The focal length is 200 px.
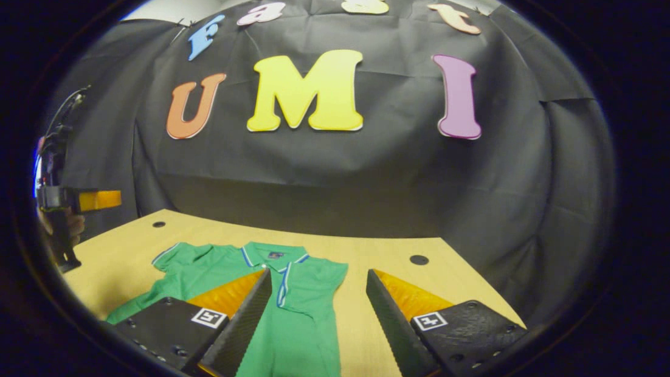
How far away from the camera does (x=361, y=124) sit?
1.610ft

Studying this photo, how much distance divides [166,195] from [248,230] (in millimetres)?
448

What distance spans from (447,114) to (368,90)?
23.1 cm

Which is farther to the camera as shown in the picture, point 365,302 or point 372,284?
point 365,302

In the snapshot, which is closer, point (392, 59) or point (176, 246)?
point (176, 246)

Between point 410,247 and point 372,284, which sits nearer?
point 372,284

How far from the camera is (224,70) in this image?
1.732 feet

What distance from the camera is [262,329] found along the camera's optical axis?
0.214 meters

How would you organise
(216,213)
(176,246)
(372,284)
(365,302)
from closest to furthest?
(372,284) → (365,302) → (176,246) → (216,213)

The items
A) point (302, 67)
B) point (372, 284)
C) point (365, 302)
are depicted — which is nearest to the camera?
point (372, 284)

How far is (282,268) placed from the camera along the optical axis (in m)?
0.391

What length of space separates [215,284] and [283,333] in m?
0.183

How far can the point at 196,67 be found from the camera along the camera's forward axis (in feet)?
1.770

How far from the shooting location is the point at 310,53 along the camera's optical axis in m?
0.483

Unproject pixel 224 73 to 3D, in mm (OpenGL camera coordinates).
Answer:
(-412, 498, -529)

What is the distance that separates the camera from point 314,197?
1.797 feet

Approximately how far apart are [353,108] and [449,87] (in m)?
0.294

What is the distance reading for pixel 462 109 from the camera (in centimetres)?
41.1

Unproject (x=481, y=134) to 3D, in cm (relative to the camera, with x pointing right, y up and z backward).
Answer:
(43.5, 17.9, -43.1)

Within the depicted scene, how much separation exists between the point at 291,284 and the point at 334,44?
767 millimetres

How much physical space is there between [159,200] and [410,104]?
3.425ft

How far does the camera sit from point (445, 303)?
0.079 metres

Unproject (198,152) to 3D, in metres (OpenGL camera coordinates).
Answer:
(-0.471, 0.142, -0.548)
